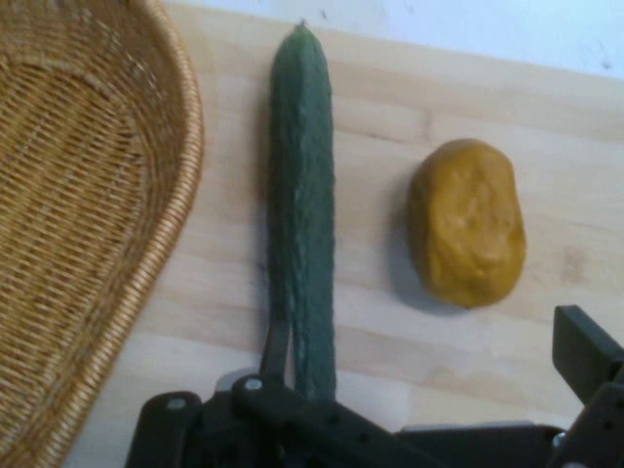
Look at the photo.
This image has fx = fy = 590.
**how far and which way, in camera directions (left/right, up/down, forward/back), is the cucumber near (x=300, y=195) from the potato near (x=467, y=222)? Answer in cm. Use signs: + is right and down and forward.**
[-9, -2, +2]

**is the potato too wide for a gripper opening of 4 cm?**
yep

